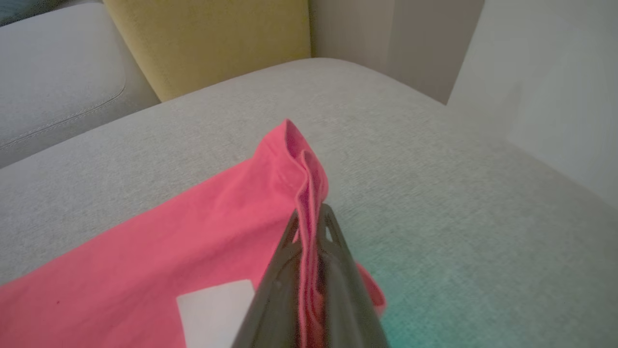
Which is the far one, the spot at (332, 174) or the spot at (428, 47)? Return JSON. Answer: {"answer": "spot at (428, 47)"}
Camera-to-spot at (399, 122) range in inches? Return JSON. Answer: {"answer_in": 8.5}
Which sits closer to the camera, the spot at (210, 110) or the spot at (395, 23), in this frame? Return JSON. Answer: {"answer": "spot at (210, 110)"}
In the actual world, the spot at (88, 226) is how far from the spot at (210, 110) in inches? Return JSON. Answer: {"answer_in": 5.9}
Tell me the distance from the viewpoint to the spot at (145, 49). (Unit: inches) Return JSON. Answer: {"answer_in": 13.8}
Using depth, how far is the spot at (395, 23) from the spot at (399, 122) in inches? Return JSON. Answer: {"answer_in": 8.6}
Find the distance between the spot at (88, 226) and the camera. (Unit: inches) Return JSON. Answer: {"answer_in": 6.3}
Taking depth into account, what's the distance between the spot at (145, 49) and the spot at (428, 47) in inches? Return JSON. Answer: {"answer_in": 17.3}
